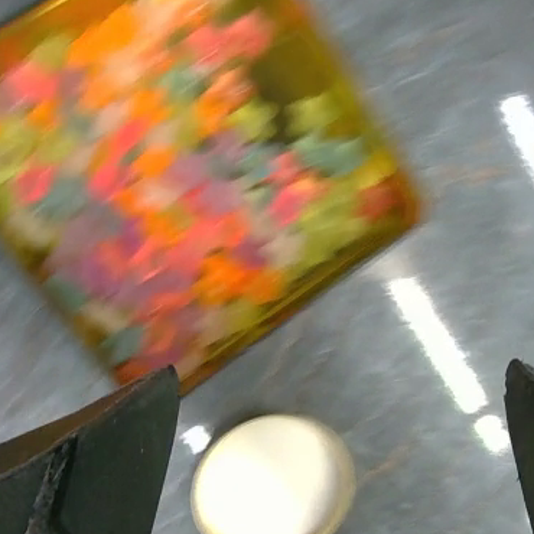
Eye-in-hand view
The forward distance from the fingertips along the approach axis to the shallow gold rectangular metal tin at (x=308, y=62) is 20.5 cm.
To bring the tool in line with the shallow gold rectangular metal tin at (x=308, y=62), nudge it left.
